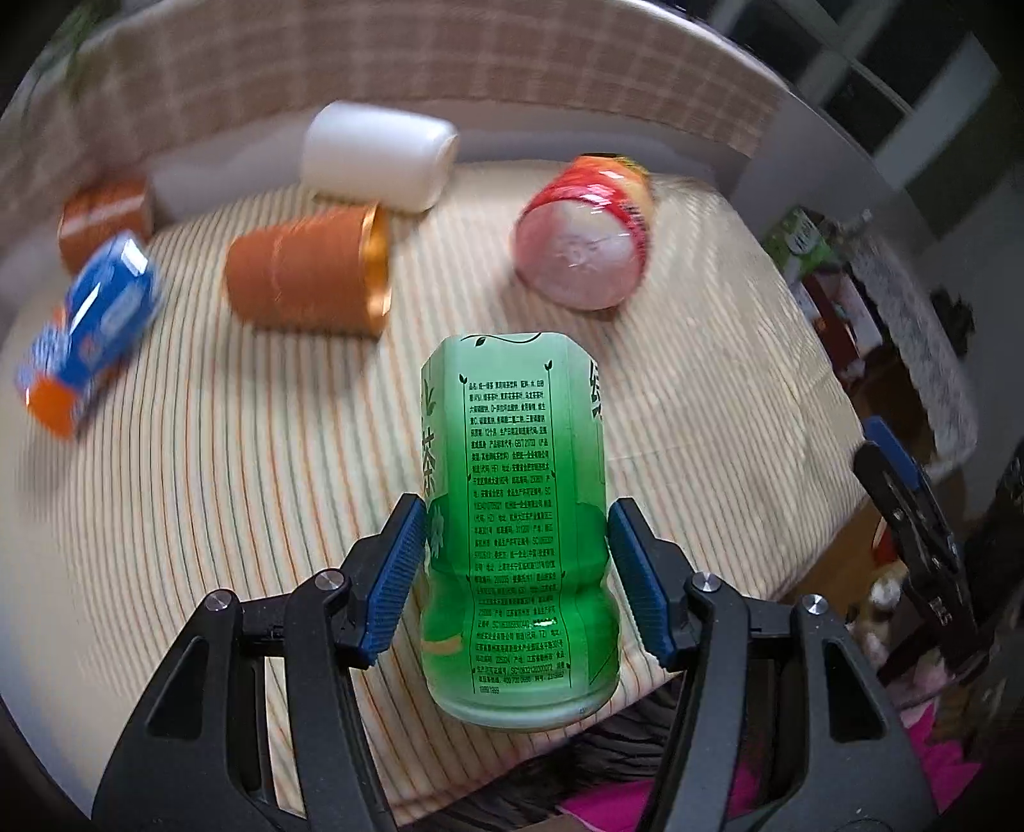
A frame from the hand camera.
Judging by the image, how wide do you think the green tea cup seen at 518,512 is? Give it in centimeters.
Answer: About 5.6 centimeters
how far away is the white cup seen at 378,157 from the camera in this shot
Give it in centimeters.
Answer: About 20.3 centimeters
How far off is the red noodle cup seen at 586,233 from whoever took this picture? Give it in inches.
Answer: About 7.8 inches
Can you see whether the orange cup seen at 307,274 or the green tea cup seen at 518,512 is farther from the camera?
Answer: The orange cup
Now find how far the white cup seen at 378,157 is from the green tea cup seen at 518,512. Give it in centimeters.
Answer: About 22.7 centimeters
